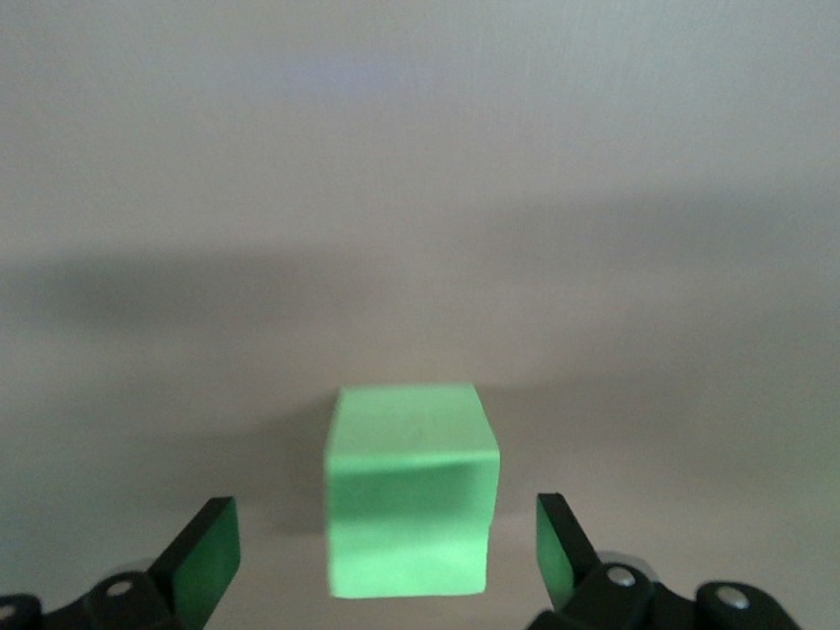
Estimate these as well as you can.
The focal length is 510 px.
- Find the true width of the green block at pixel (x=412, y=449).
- 5.6 centimeters
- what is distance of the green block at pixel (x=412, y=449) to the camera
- 17.1 centimeters
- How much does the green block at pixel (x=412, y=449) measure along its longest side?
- 8.0 centimeters
